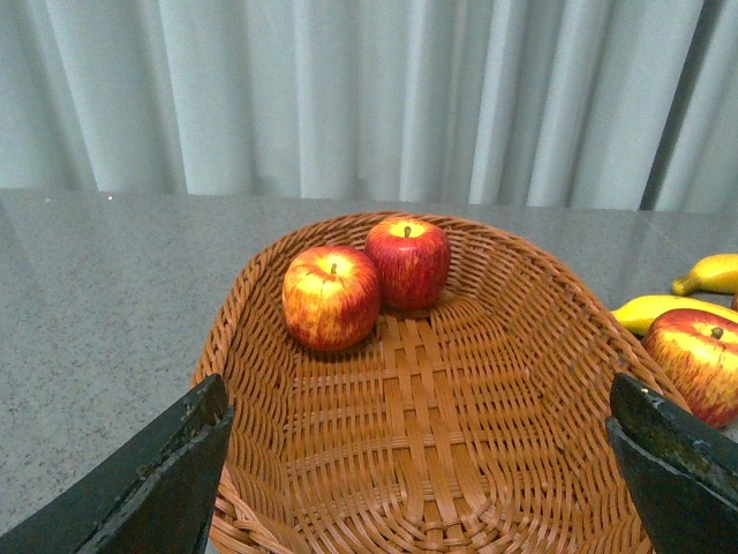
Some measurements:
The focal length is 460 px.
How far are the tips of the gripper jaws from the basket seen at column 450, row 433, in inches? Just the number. 7.3
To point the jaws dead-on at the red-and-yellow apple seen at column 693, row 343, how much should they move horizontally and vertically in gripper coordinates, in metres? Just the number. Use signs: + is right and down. [0.187, 0.099]
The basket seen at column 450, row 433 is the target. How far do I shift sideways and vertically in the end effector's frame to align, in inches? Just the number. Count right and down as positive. [1.5, 5.6]
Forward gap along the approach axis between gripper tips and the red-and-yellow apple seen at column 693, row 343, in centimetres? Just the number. 14.3
